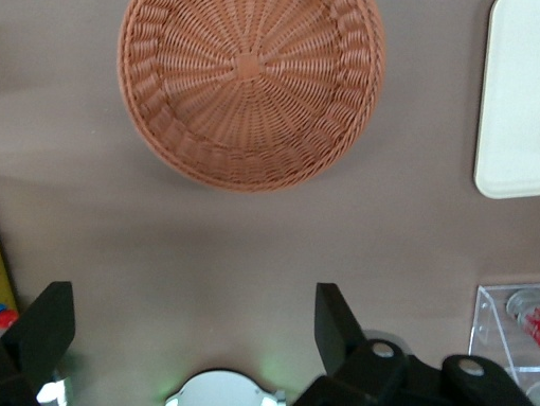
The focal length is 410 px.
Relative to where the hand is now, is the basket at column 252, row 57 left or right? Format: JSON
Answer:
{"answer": "right"}
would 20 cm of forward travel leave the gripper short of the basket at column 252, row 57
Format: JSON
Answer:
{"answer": true}
